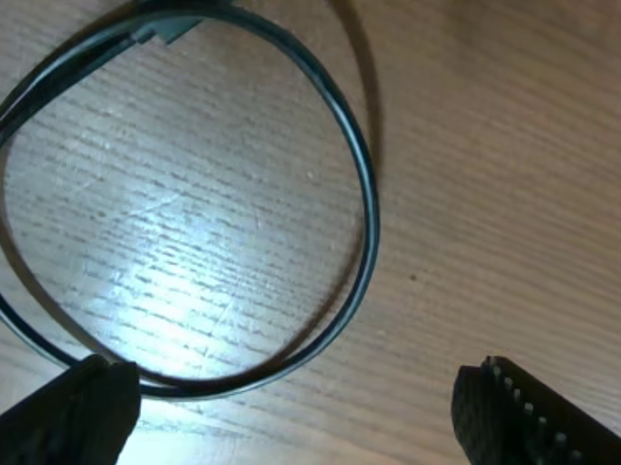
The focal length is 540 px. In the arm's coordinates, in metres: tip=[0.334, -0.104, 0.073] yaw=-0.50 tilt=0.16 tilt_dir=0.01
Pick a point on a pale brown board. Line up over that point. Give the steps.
Pale brown board: at (595, 30)
Where the gripper would land: (260, 207)
Offset right in the image ≈ 0.101 m
Offset up in the image ≈ 0.055 m
Image right, in the arm's axes = (cos(yaw), sin(yaw)) = (cos(-0.50), sin(-0.50)) = (0.878, -0.479)
Image up, in the arm's axes = (-sin(yaw), cos(yaw)) = (0.479, 0.878)
Move = offset right × image right + offset up × image up = 0.101 × (0.878, -0.479) + 0.055 × (0.479, 0.878) = (0.115, 0.000) m
Goal = tip + move = (0.334, -0.104) + (0.115, 0.000) = (0.449, -0.104) m
Distance to move = √(0.115² + 0.000²) = 0.115 m
Already lined up (within 0.02 m)? 0.115 ≥ 0.02, so no
